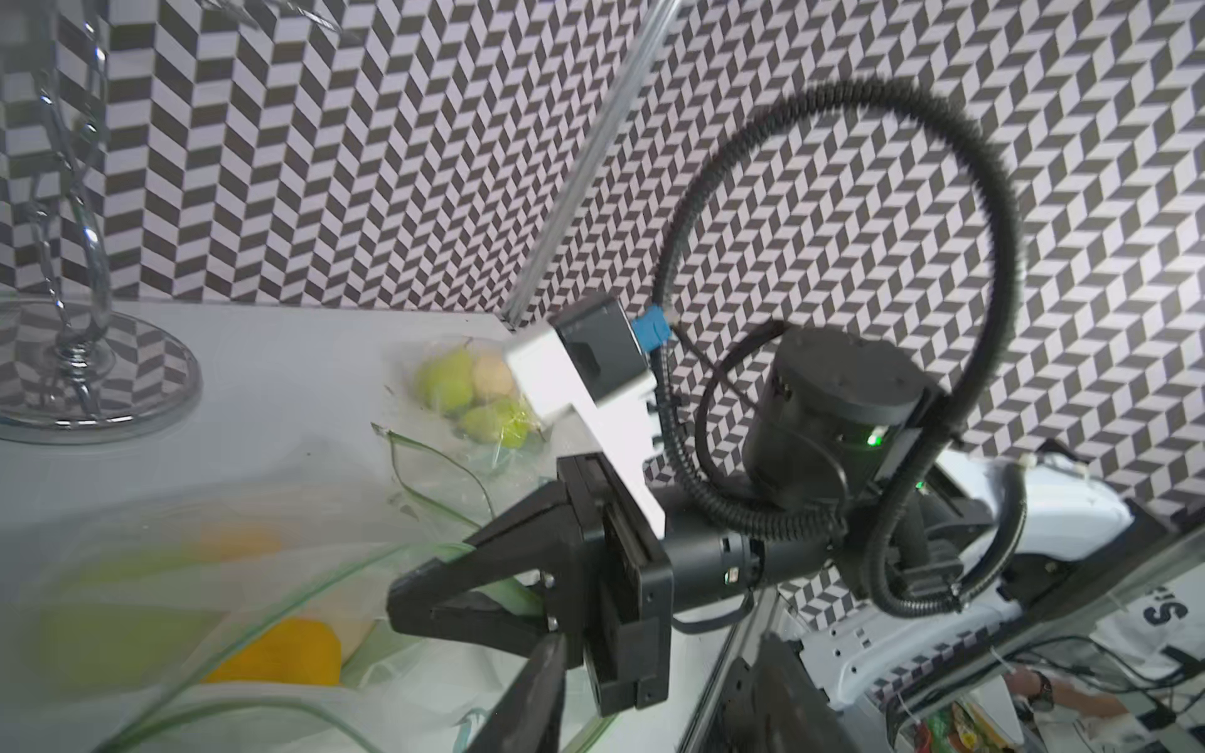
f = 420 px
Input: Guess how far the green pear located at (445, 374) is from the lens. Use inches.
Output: Close to 23.0 inches.
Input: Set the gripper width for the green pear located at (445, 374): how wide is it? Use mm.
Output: It's about 85 millimetres across.
